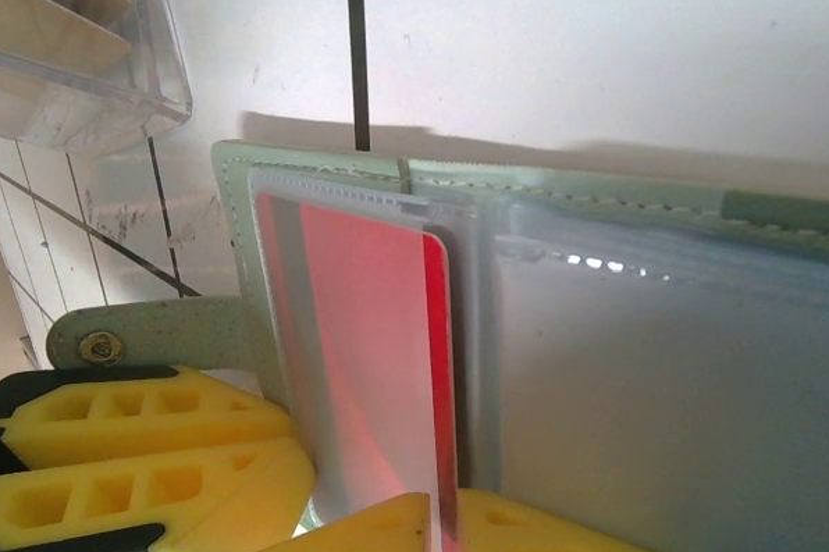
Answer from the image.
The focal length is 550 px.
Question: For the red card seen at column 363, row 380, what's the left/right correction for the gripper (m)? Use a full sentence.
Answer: Compared with the fingertips, the red card seen at column 363, row 380 sits off to the side by 0.015 m left.

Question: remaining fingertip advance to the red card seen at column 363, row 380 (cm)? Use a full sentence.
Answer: Counting only the direction the gripper points, the red card seen at column 363, row 380 is ahead of the jaw tips by 2.2 cm.

